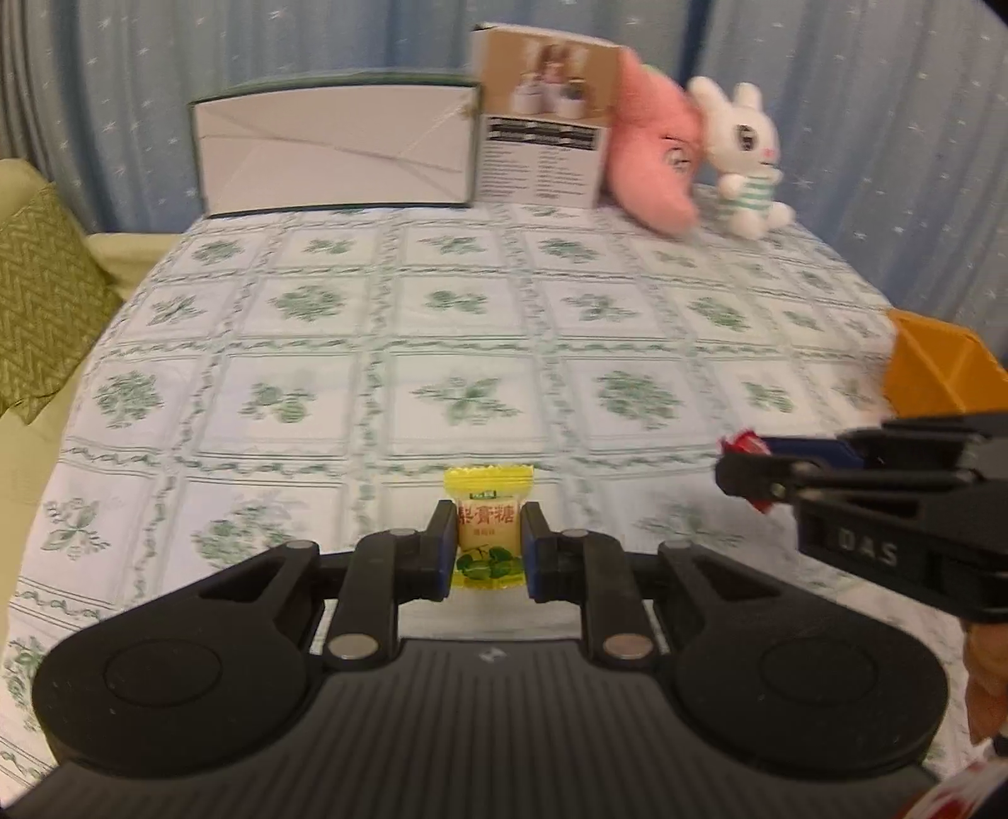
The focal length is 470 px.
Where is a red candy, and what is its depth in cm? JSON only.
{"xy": [747, 443], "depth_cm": 17.9}
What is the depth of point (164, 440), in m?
0.205
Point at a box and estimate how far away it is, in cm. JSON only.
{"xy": [542, 150], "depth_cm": 41.5}
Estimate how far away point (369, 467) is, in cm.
21.3
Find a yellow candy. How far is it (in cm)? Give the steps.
Location: (487, 526)
Opposite edges: (488, 465), (488, 589)
Size in the image = 589 − 465 = 124 px
True size ≈ 4.2 cm
Depth = focal length × true size ÷ size in the image = 470 × 4.2 ÷ 124 = 15.9 cm
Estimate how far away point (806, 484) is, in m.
0.128
